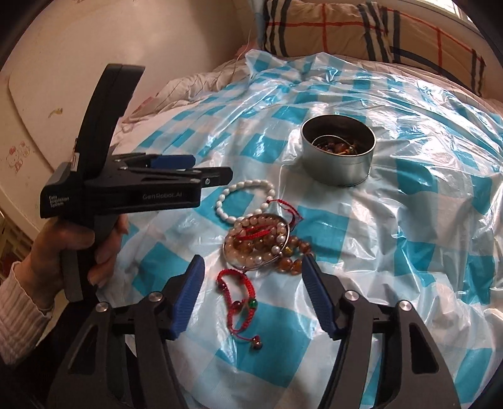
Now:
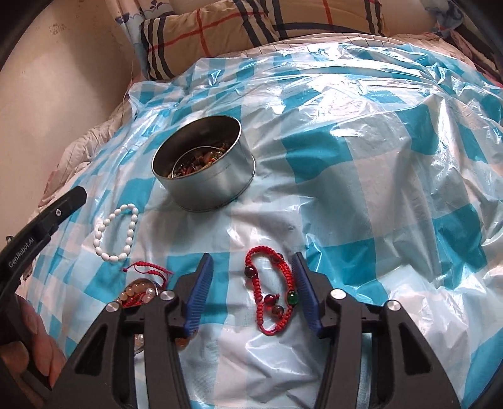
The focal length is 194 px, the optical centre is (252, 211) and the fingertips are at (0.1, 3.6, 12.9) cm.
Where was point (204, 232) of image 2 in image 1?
[332, 199]
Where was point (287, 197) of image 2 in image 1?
[390, 199]
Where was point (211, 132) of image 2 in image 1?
[346, 129]
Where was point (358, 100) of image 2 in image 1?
[450, 154]
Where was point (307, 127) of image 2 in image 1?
[414, 159]
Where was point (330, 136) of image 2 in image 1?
[428, 172]
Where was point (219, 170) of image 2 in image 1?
[354, 162]
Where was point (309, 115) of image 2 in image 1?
[416, 150]
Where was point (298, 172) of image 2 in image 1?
[402, 186]
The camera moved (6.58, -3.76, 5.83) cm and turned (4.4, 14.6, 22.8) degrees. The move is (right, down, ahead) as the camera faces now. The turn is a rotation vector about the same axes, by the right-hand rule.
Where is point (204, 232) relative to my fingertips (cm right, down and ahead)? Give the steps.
In image 1: (332, 199)
Lens distortion: too large to triangulate
Depth ≈ 15.9 cm
Right of the camera ≈ -4.1 cm
Down from the camera ≈ 1.8 cm
Offset = (right, down, depth) − fingertips = (-4.1, 1.8, 15.9) − (0.1, 3.6, 12.9) = (-4.2, -1.8, 3.0) cm
If I closed now, would that point be between the fingertips? no
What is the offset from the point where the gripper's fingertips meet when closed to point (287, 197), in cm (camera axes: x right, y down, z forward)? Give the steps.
In image 1: (390, 199)
Lens distortion: too large to triangulate
Depth ≈ 15.3 cm
Right of the camera = (x − centre x) × depth / focal length = (287 − 252) × 15.3 / 194 = 2.8 cm
Down from the camera = (y − centre y) × depth / focal length = (197 − 211) × 15.3 / 194 = -1.1 cm
Offset = (right, down, depth) − fingertips = (2.8, -1.1, 15.3) − (0.1, 3.6, 12.9) = (2.7, -4.7, 2.4) cm
If I closed now, would that point be between the fingertips? no
